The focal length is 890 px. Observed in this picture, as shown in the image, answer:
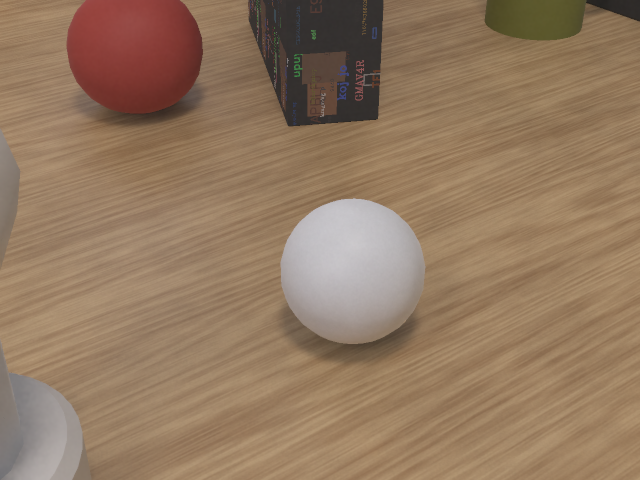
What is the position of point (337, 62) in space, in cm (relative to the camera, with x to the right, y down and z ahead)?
(1.0, -10.1, 50.4)

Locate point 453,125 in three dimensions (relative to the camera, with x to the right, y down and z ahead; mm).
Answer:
(79, -68, 524)

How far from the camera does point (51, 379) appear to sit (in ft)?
1.107

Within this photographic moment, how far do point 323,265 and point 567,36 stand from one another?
1.317ft

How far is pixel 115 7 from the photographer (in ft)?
1.607

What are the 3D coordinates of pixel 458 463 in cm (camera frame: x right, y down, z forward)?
(4.7, 7.6, 30.3)

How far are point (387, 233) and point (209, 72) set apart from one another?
299mm

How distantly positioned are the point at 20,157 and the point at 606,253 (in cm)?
31.1

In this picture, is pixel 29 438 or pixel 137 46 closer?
pixel 29 438

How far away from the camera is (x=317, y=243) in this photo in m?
0.327

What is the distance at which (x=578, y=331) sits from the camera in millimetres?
364

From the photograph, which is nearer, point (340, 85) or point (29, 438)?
point (29, 438)

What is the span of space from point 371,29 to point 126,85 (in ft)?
0.461

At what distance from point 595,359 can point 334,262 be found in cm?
11.3

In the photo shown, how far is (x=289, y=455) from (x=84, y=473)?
0.235 ft

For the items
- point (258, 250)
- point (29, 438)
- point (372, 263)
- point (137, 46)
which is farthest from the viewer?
point (137, 46)

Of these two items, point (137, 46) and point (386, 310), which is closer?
point (386, 310)

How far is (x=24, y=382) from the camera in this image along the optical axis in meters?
0.285

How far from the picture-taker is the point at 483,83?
57.6cm

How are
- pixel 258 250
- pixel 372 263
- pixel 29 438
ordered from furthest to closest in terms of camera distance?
pixel 258 250, pixel 372 263, pixel 29 438

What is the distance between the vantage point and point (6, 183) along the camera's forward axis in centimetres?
23.6

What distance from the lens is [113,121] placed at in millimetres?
525

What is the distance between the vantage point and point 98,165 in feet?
1.573
